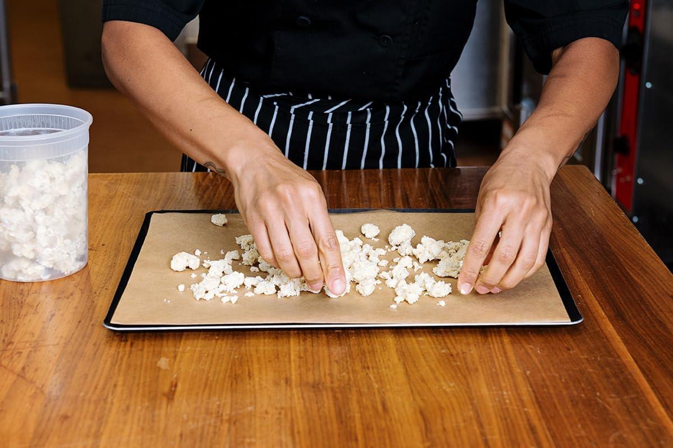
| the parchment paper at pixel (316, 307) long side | 43 centimetres |
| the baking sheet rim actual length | 46 centimetres |
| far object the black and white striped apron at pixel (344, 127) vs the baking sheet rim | the black and white striped apron |
